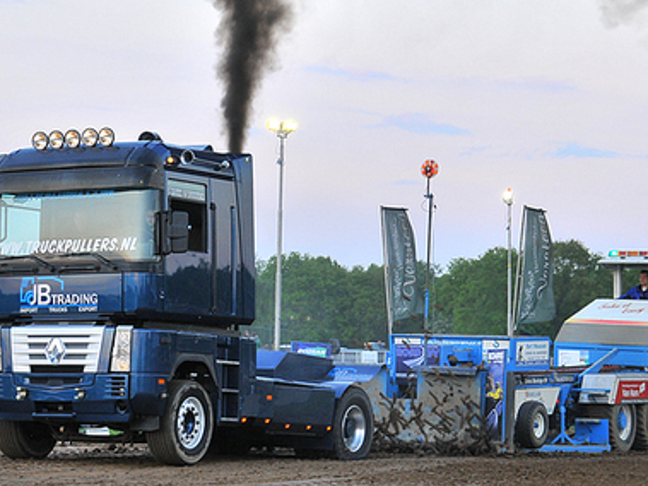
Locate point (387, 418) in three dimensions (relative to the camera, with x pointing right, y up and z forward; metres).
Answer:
(0.93, -2.59, 17.99)

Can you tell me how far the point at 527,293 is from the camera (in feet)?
123

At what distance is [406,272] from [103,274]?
25.0 meters

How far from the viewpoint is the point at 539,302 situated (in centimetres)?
3699

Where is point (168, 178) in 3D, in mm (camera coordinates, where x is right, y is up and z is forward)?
(-1757, 724, 13595)

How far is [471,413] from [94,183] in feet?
22.8

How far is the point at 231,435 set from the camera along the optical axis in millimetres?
16072

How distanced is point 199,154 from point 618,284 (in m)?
14.0

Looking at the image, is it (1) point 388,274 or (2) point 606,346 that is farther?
(1) point 388,274

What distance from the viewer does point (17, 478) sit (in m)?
12.1

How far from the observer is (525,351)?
18.6m

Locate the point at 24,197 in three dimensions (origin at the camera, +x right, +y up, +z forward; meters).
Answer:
(-3.44, 0.52, 13.79)

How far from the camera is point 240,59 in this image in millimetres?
18726

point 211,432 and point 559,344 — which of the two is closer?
point 211,432

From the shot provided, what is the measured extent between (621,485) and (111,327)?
18.9 ft

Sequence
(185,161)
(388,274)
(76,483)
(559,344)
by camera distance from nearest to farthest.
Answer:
(76,483)
(185,161)
(559,344)
(388,274)

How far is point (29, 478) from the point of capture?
1217cm

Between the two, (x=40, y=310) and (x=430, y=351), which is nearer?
(x=40, y=310)

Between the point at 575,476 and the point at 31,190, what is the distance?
705cm

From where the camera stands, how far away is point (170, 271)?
13407mm

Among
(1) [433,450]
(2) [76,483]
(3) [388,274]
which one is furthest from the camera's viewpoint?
(3) [388,274]

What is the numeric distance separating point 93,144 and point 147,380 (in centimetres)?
280

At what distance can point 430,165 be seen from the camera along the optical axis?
47385mm
